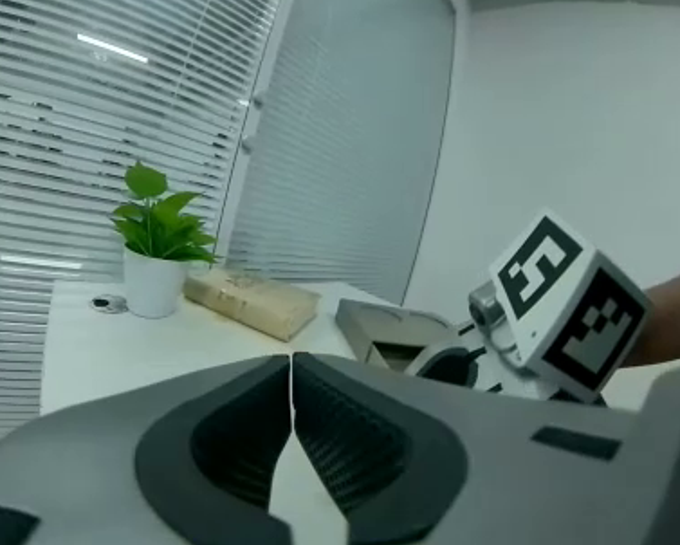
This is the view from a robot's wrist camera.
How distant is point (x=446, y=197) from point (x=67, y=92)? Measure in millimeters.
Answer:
1523 millimeters.
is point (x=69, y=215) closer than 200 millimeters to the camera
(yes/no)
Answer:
No.
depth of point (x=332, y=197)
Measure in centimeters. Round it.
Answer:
81 centimeters.
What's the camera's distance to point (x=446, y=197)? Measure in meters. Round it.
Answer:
1.39 meters.
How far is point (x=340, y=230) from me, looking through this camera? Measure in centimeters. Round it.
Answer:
89 centimeters.
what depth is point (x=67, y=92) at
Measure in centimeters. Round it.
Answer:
23 centimeters.
